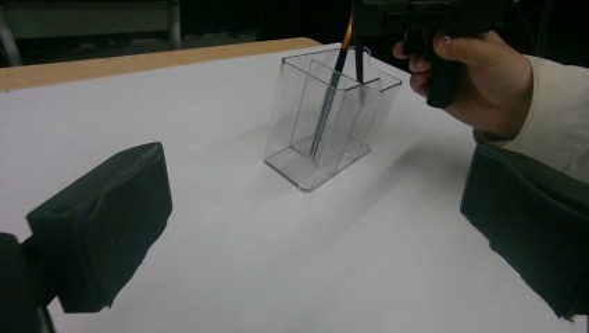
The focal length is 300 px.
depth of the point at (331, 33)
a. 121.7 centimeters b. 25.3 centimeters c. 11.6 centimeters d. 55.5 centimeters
a
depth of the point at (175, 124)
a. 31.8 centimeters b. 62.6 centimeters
a
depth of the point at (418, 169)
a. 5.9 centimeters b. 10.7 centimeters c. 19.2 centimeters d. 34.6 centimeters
d
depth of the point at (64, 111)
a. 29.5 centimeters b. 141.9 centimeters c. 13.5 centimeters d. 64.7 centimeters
a
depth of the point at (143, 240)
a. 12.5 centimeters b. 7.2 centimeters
b
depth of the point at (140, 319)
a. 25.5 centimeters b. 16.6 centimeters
b
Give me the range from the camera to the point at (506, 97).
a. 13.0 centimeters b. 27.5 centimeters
b
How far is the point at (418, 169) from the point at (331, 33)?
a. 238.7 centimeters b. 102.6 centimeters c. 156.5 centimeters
b
